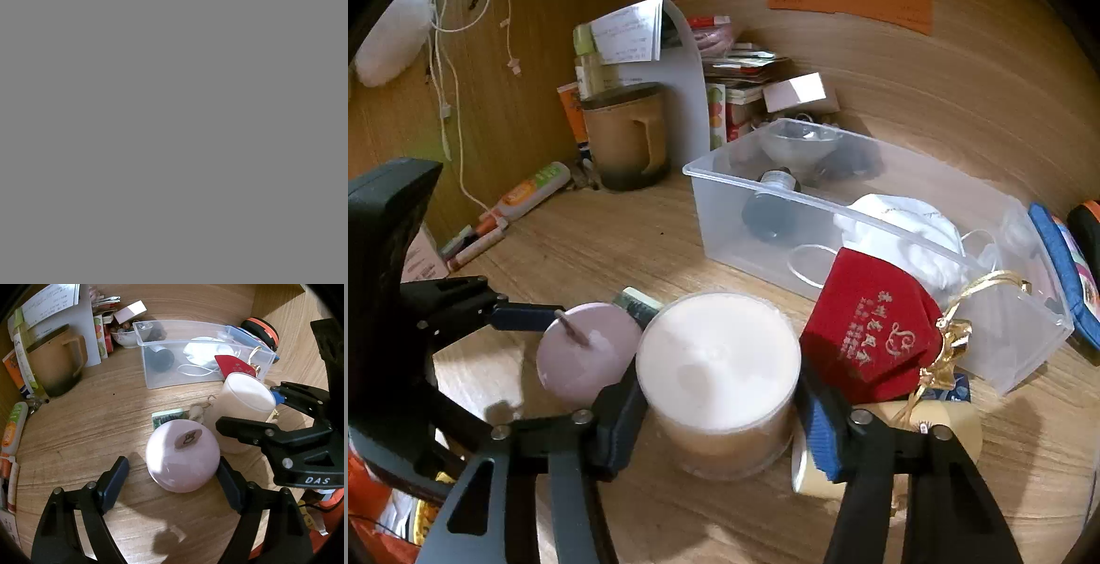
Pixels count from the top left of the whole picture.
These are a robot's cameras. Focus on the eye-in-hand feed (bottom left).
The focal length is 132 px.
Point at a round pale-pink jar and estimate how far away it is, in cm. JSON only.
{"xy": [183, 456], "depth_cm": 8.6}
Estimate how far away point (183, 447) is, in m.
0.09
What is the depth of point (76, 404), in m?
0.16
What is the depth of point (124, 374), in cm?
20.8
